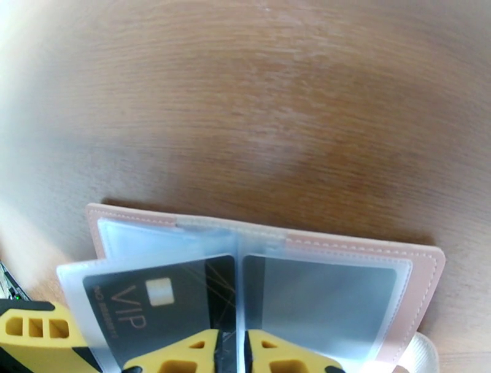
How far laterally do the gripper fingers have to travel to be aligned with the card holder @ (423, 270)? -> About 6.3 centimetres right.
